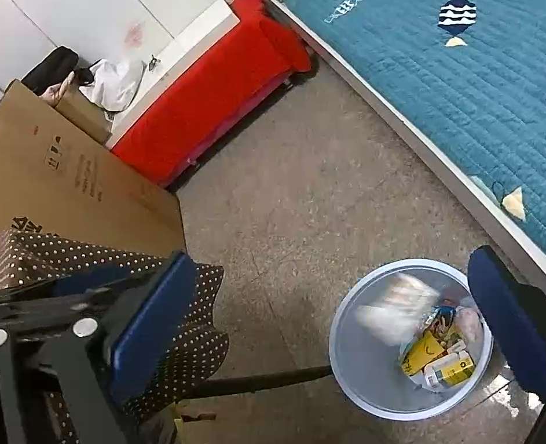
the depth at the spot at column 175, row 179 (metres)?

It's about 1.412m away.

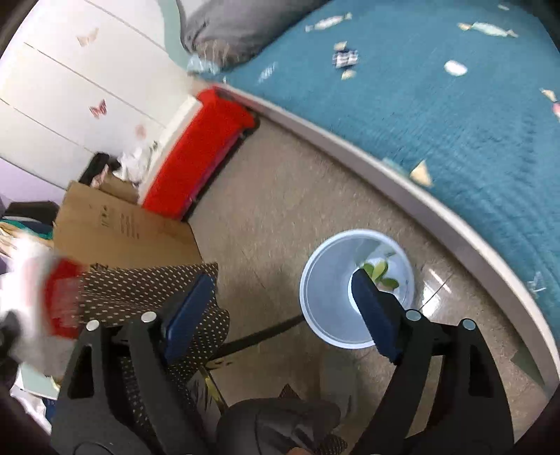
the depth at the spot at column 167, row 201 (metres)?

It's about 1.129m away.

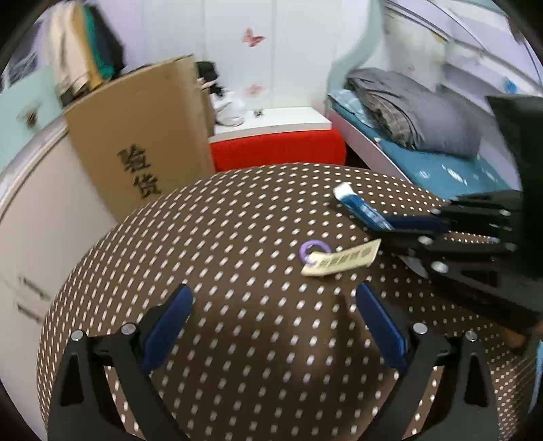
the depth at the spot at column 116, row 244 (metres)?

It's about 0.156m away.

